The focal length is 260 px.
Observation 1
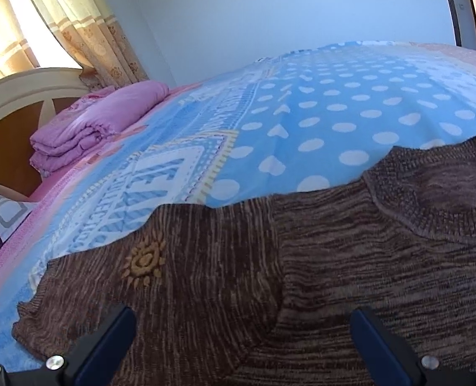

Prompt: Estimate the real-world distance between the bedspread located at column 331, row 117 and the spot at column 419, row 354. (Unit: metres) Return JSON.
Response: {"estimate_m": 0.310}

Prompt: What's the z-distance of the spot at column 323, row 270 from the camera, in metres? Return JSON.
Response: {"estimate_m": 0.143}

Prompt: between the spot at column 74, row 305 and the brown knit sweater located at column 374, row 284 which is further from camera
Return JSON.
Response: {"estimate": "spot at column 74, row 305"}

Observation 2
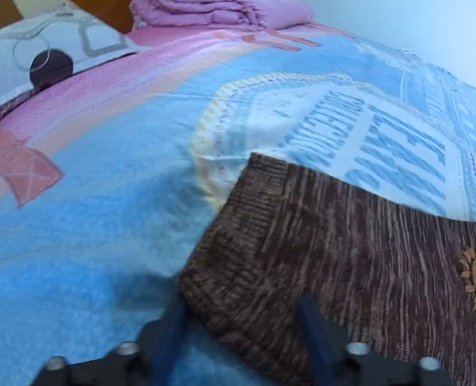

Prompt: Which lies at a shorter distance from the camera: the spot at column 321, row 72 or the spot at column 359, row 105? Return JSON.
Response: {"estimate": "spot at column 359, row 105"}

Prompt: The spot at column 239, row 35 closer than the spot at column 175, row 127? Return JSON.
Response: {"estimate": false}

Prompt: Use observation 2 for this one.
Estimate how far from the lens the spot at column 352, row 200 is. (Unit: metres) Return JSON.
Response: {"estimate_m": 0.163}

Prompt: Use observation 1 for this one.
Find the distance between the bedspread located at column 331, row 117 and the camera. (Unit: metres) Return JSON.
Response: {"estimate_m": 0.329}

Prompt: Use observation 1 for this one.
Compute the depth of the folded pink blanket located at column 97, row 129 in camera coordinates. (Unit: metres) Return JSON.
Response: {"estimate_m": 0.748}

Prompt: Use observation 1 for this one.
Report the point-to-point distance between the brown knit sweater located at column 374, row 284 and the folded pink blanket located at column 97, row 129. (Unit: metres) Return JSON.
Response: {"estimate_m": 0.871}

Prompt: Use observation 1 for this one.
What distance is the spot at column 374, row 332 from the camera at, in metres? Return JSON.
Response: {"estimate_m": 0.073}

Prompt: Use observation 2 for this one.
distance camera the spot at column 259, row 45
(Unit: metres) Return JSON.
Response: {"estimate_m": 0.428}

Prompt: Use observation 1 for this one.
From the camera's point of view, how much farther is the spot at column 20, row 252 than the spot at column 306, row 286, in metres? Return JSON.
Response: {"estimate_m": 0.220}

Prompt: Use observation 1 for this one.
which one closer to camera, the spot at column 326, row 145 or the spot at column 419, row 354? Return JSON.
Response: {"estimate": "spot at column 419, row 354"}

